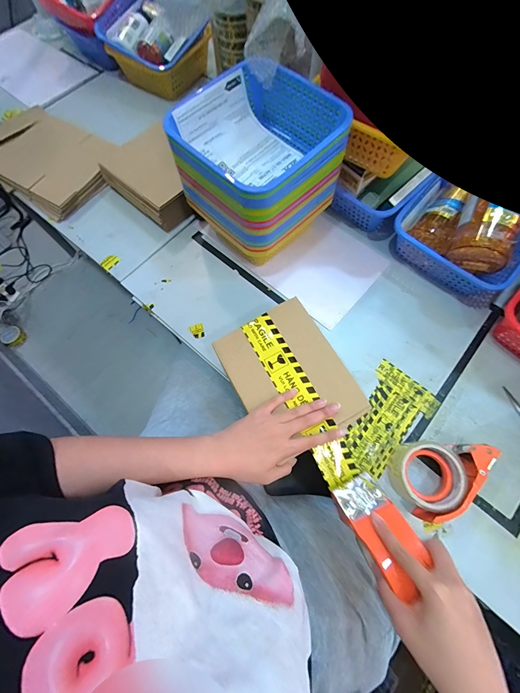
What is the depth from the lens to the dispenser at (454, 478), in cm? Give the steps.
Opposite edges: (388, 461), (496, 461)
True size parallel to the image plane ~ 16.2 cm
Apparent size = 496 - 388 = 108 px
Focal length ~ 290 px
Distance = focal length * true size / apparent size = 290 * 16.2 / 108 = 43.5 cm
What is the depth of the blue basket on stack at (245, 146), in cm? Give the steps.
Opposite edges: (203, 178), (325, 92)
True size parallel to the image plane ~ 24.1 cm
Apparent size = sqrt((325 - 203)**2 + (178 - 92)**2) = 149 px
Distance = focal length * true size / apparent size = 290 * 24.1 / 149 = 46.9 cm
